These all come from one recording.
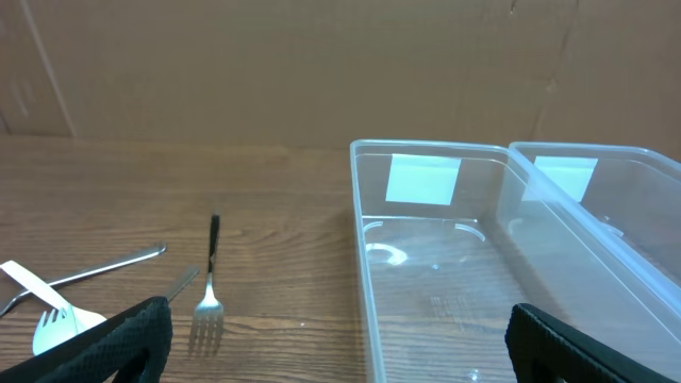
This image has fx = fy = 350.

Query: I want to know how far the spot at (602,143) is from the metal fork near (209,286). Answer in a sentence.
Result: They're about 70 cm apart.
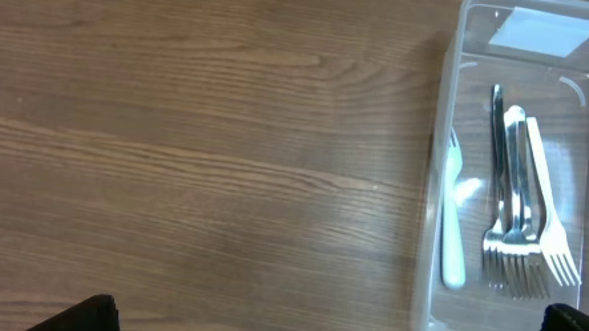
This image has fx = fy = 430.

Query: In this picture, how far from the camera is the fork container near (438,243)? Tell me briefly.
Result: Looks like 41 cm.
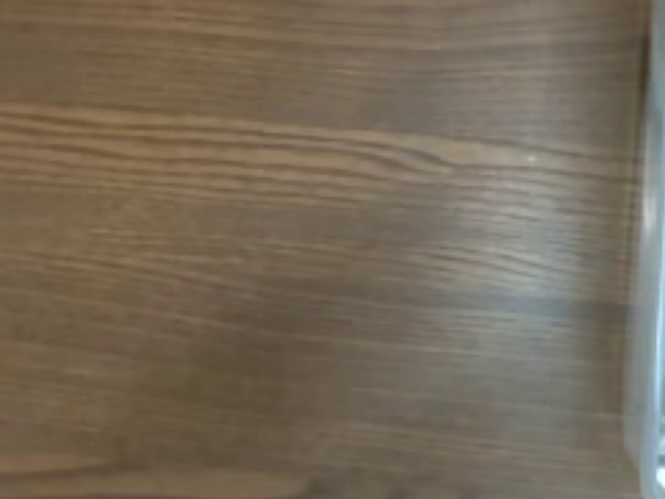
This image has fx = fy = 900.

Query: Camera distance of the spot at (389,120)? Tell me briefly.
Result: 42 cm, roughly.
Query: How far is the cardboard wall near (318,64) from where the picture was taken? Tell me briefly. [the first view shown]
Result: Estimated at 54 cm.
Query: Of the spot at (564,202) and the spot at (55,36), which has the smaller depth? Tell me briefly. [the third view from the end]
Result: Should be the spot at (564,202).
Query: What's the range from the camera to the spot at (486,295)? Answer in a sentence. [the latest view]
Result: It's 41 cm away.
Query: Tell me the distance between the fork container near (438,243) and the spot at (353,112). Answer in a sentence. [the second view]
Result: The distance is about 16 cm.
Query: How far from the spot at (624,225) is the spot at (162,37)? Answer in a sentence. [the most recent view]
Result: They're about 24 cm apart.
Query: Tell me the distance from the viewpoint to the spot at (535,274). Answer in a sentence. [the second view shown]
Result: It's 40 cm away.
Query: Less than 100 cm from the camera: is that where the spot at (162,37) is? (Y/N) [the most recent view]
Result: Y.
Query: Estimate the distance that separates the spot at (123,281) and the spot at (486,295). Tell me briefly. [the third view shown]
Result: About 17 cm apart.
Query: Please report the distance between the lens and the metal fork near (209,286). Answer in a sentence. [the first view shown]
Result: That's 32 cm.
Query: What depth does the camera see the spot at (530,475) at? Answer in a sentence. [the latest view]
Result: It's roughly 40 cm from the lens.
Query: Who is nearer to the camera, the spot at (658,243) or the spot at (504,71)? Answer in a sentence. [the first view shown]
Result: That would be the spot at (658,243).
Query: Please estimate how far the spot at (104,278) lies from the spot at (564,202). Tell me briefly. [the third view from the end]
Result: approx 42 cm
